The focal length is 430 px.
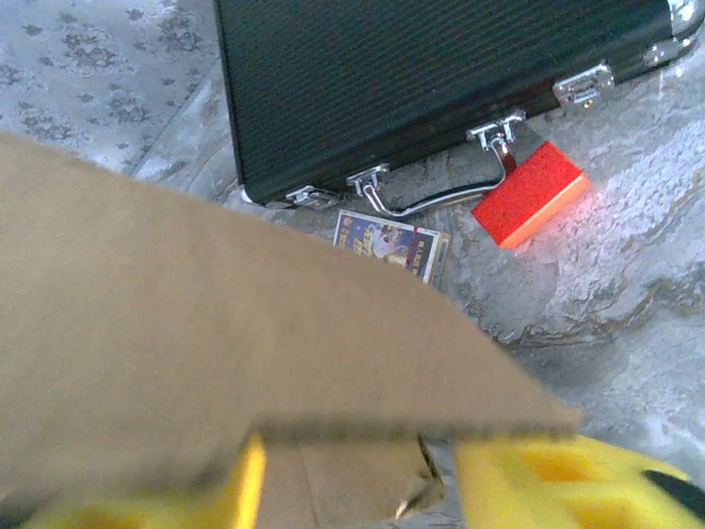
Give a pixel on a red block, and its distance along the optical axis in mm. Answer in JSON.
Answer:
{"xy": [529, 194], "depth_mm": 248}

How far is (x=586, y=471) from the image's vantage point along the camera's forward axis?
0.219ft

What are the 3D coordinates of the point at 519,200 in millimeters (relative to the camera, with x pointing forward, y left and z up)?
(252, -97, 38)

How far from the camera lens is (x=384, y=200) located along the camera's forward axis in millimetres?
337

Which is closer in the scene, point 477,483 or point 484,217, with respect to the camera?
point 477,483

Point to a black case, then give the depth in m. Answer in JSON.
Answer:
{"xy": [419, 77], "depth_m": 0.249}

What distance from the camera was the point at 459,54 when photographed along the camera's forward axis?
9.25 inches

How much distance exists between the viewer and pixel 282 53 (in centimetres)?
31.2

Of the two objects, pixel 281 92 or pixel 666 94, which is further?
pixel 281 92

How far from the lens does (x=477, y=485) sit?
0.246ft

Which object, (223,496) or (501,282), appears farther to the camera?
(501,282)

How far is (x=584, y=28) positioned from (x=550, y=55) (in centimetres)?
1.7

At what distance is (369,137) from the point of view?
0.271 meters

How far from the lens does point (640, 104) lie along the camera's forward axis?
0.794ft

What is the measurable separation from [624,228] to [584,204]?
26 mm

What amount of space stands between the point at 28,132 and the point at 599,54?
549mm

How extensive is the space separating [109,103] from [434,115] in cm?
40.7

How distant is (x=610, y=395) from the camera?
24.9cm

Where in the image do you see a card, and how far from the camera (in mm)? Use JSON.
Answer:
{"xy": [391, 241], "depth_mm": 313}

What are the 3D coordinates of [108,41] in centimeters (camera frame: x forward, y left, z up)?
(41.6, 24.0, 21.8)
